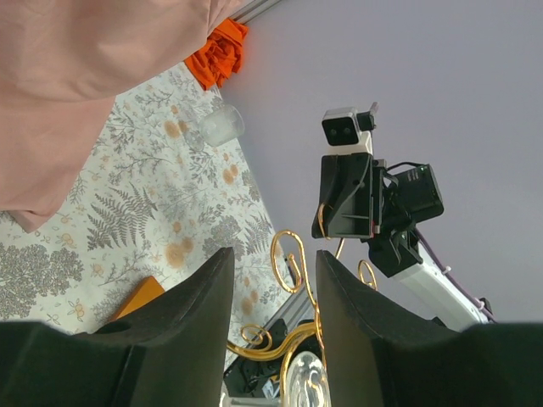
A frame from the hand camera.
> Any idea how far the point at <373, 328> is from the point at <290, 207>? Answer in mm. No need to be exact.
980
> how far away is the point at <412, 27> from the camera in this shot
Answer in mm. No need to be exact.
819
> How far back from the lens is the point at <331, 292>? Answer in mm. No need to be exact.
100
